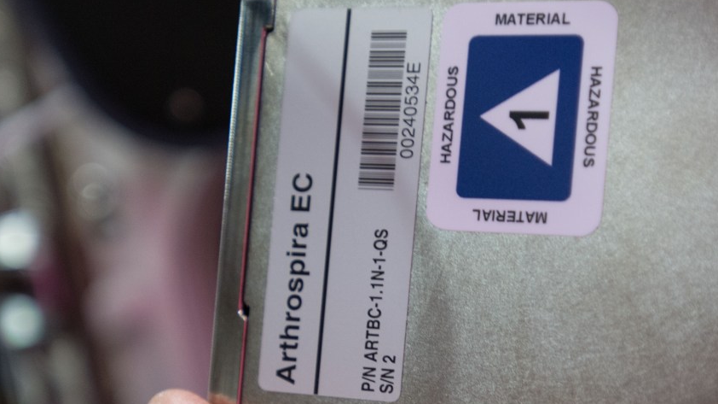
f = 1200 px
Tell me how wide the white barcode label seen at [345, 203] is. Answer: 2.2 cm
How long is the white barcode label seen at [345, 203]? Answer: 6.0 cm
How far is the white barcode label seen at [345, 203] from where the picture was taken? Answer: 18.8 cm
